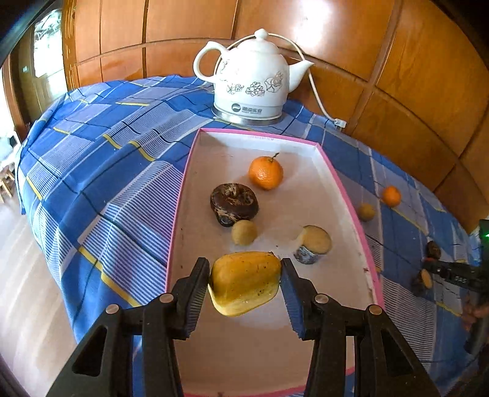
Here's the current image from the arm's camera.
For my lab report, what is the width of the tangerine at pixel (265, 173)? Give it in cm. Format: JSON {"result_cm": 4.1}
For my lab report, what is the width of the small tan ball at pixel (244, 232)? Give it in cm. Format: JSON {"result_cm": 2.4}
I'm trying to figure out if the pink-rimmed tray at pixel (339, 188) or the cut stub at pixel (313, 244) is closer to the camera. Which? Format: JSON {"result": "cut stub"}
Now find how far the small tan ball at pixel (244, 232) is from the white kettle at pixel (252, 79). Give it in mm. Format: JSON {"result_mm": 265}
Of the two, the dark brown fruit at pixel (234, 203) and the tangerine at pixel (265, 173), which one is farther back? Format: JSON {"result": "tangerine"}
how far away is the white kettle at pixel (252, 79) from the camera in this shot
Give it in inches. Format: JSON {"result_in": 10.4}
